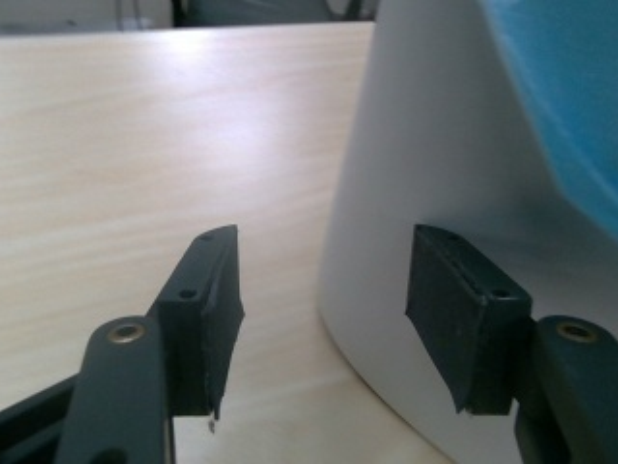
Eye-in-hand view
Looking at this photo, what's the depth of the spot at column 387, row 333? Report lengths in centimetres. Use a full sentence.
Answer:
Measured from the camera, the spot at column 387, row 333 is 14.9 centimetres away.
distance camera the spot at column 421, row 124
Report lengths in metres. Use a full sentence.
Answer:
The spot at column 421, row 124 sits 0.093 metres from the camera.
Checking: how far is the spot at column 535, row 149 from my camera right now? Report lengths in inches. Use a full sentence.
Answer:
In camera coordinates, the spot at column 535, row 149 has a depth of 3.2 inches.
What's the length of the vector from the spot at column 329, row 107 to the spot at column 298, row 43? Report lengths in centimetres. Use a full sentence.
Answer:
Taking depth into account, the spot at column 329, row 107 and the spot at column 298, row 43 are 11.1 centimetres apart.
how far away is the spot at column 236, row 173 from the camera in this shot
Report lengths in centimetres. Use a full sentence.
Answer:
Seen from the camera, the spot at column 236, row 173 lies at a depth of 25.0 centimetres.
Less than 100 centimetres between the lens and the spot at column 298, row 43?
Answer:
yes
